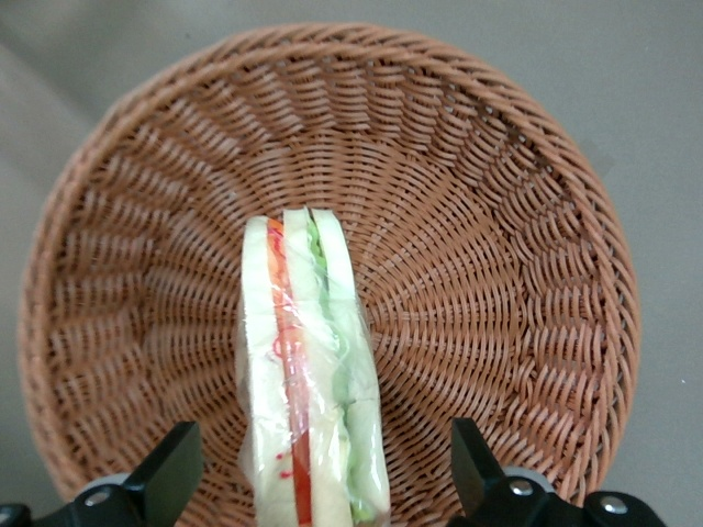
1. What distance separates the basket seen at [494, 240] from the spot at pixel [504, 333]?
(a) 2.1 inches
(b) 4.1 inches
(c) 1.1 inches
a
2. Is the sandwich seen at [309, 373] nearer to the point the photo was taken from than the spot at pixel [97, 74]?
(a) No
(b) Yes
b
3. What's farther from the viewpoint: the spot at pixel [414, 35] or the basket seen at [494, 240]?
(a) the spot at pixel [414, 35]
(b) the basket seen at [494, 240]
b
4. Tell me how far into the scene the spot at pixel [620, 25] sits, measured from the camera.
(a) 10.2 inches
(b) 14.7 inches
a
5. Estimate the real-world distance between the sandwich seen at [309, 373] and the spot at pixel [386, 212].
(a) 4.5 inches
(b) 2.1 inches
(c) 1.0 inches
a
6. Distance of the spot at pixel [414, 35] relative to the spot at pixel [212, 309]?
(a) 13.5 inches
(b) 6.9 inches
(c) 3.5 inches
b
